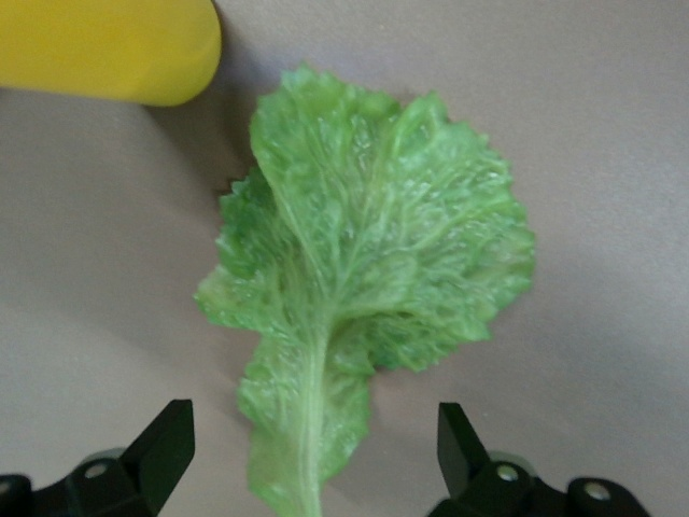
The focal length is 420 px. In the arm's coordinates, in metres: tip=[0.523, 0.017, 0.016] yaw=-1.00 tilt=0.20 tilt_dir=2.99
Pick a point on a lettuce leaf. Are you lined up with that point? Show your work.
Lettuce leaf: at (377, 237)
Spot straight below the gripper: (319, 412)
Error right in the picture ~ 0.022 m
Error up in the picture ~ 0.069 m
Picture right, in the arm's axes = (cos(yaw), sin(yaw)) = (cos(-1.00), sin(-1.00)) = (0.540, -0.841)
Picture up, in the arm's axes = (-sin(yaw), cos(yaw)) = (0.841, 0.540)
Move = error right * picture right + error up * picture up = 0.022 * (0.540, -0.841) + 0.069 * (0.841, 0.540) = (0.070, 0.019) m
New position = tip + move = (0.523, 0.017) + (0.070, 0.019) = (0.593, 0.036) m
Distance to move = sqrt(0.070**2 + 0.019**2) = 0.073 m
Lined up (within 0.02 m)? 0.073 >= 0.02, so no
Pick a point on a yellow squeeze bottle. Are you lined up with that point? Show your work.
Yellow squeeze bottle: at (137, 51)
Spot straight below the gripper: (319, 412)
Error right in the picture ~ -0.041 m
Error up in the picture ~ 0.126 m
Picture right, in the arm's axes = (cos(yaw), sin(yaw)) = (cos(-1.00), sin(-1.00)) = (0.540, -0.841)
Picture up, in the arm's axes = (-sin(yaw), cos(yaw)) = (0.841, 0.540)
Move = error right * picture right + error up * picture up = -0.041 * (0.540, -0.841) + 0.126 * (0.841, 0.540) = (0.084, 0.103) m
New position = tip + move = (0.523, 0.017) + (0.084, 0.103) = (0.607, 0.120) m
Distance to move = sqrt(0.084**2 + 0.103**2) = 0.133 m
Lined up (within 0.02 m)? 0.133 >= 0.02, so no
